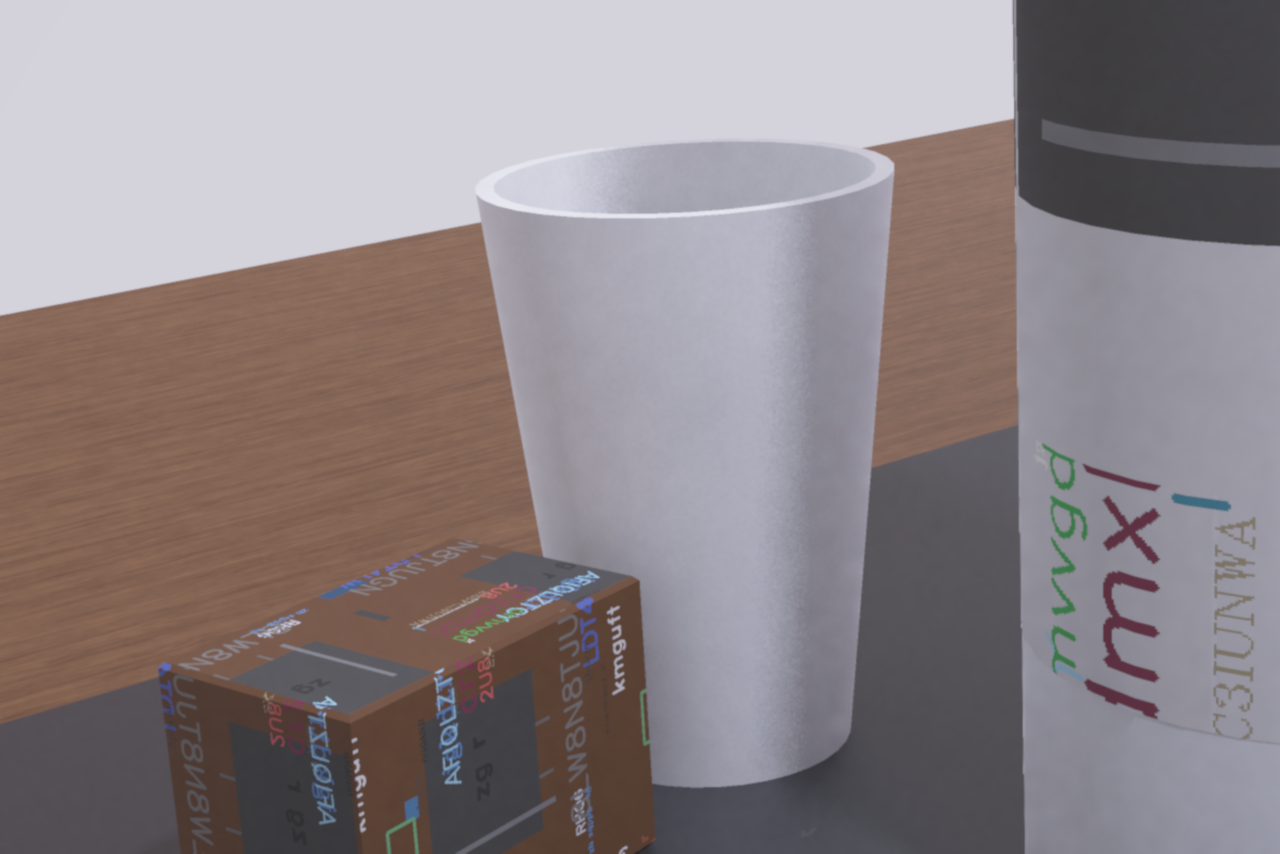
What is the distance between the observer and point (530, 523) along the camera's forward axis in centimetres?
328.5

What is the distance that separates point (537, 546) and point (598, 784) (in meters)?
2.835

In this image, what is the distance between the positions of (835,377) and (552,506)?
0.169ft

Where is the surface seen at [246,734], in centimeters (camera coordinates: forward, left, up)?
(33.0, 5.5, -4.3)

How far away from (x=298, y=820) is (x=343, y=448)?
3385 millimetres

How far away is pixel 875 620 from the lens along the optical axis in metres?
0.462

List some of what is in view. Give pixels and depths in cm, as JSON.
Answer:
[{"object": "box", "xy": [422, 716], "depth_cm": 32.7}]

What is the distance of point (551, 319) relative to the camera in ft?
1.220

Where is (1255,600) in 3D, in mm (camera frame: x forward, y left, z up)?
(299, -77, -22)

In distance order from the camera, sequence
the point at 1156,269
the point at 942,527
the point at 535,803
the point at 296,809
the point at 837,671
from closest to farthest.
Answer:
the point at 1156,269 < the point at 296,809 < the point at 535,803 < the point at 837,671 < the point at 942,527

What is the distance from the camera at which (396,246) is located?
16.866 ft

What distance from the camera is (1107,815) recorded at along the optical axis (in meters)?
0.324

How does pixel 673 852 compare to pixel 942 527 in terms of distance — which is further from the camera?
pixel 942 527

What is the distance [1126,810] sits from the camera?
32.0 centimetres

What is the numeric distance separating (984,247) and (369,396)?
144.2 centimetres

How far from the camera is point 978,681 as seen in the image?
430 millimetres

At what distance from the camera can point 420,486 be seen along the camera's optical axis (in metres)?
3.478

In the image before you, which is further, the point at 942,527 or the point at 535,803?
the point at 942,527
